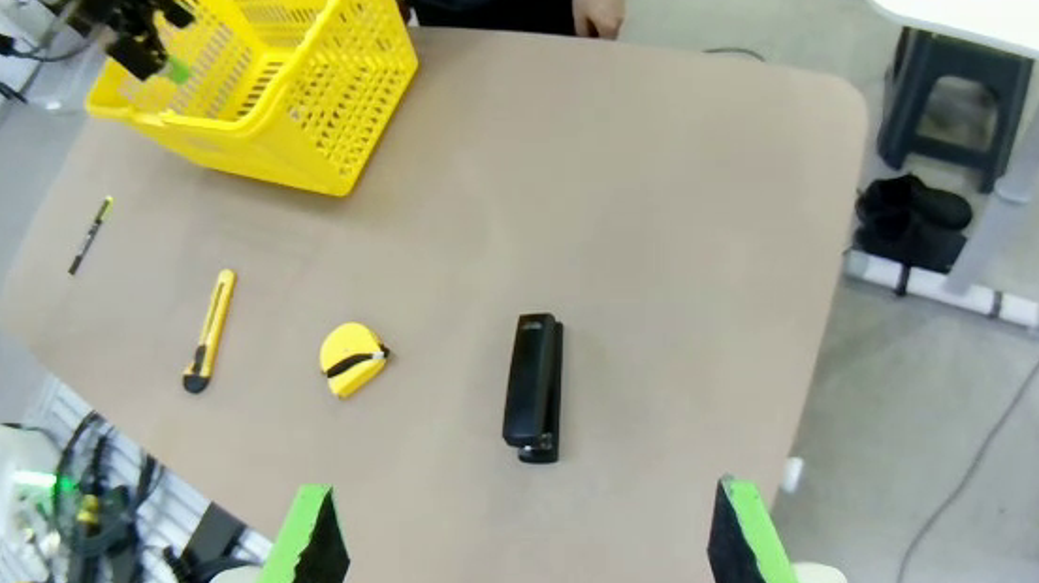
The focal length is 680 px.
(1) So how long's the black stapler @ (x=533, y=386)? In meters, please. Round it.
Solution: about 0.12 m
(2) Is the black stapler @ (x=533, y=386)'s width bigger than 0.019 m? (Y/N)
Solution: Y
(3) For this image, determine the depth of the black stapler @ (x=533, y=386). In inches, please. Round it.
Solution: about 21 in
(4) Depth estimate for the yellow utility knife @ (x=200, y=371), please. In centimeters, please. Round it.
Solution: about 68 cm
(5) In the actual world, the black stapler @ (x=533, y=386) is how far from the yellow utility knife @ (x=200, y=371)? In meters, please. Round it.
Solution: about 0.39 m
